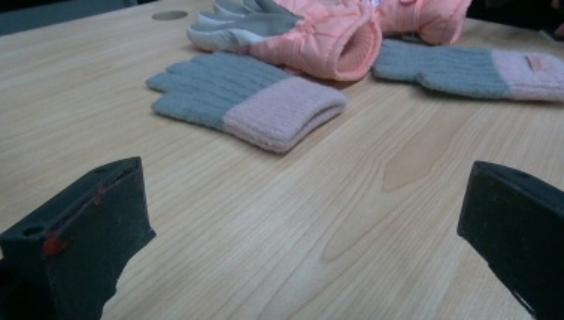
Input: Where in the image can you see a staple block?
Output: I'd need a view that shows the staple block, and this one doesn't.
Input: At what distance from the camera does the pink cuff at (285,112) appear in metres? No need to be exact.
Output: ~0.22 m
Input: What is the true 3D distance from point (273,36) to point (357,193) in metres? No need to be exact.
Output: ~0.17 m
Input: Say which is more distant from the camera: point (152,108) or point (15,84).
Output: point (15,84)
